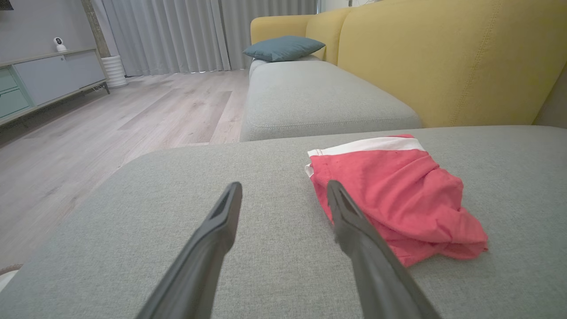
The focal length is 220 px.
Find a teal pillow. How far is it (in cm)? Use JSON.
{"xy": [286, 48], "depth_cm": 155.8}
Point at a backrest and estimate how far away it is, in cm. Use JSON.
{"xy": [465, 56], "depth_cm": 53.9}
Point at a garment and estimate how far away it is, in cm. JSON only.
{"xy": [406, 193], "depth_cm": 22.2}
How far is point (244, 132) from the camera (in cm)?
66.7
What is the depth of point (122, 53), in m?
3.208
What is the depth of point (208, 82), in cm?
273.9
